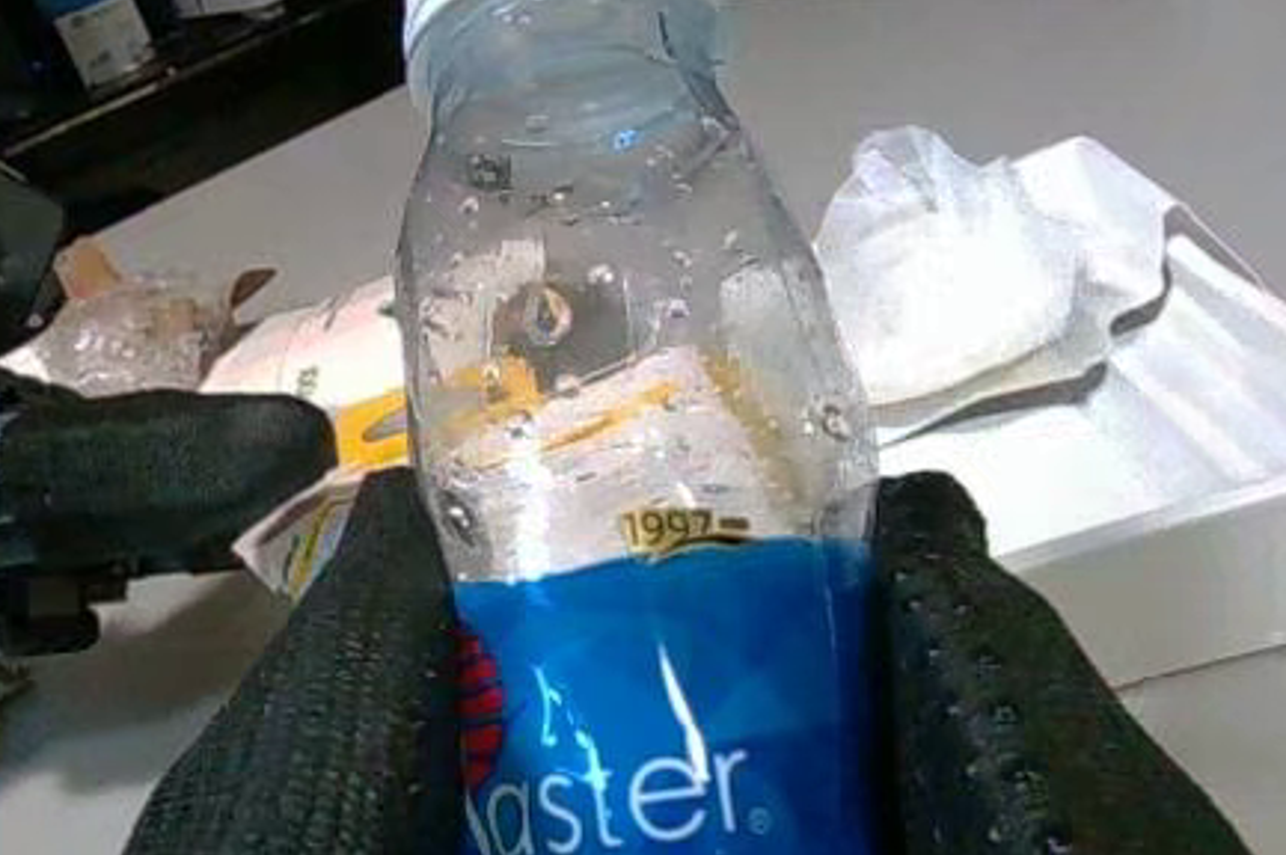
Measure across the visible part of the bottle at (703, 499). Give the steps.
Actual size ≈ 3.2 cm
Edge pixels: (429, 514), (873, 490)
Apparent size = √((873 - 429)² + (514 - 490)²) = 445 px
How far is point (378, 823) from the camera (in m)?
0.063
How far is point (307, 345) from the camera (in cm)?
32.5
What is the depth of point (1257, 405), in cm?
21.0
